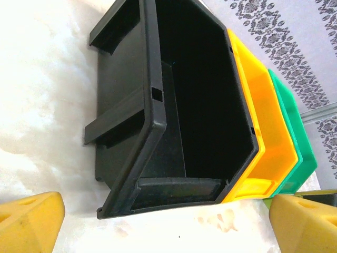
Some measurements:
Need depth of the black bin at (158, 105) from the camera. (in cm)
Around 9.9 cm.
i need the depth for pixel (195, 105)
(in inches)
Pixel (195, 105) sits about 8.6 in away.
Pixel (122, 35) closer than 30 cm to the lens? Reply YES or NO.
YES
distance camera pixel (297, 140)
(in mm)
I'd say 359 mm.
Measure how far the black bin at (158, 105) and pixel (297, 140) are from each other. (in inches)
I'd say 13.9 in.
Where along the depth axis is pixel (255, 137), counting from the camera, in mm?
The camera is 175 mm from pixel (255, 137).
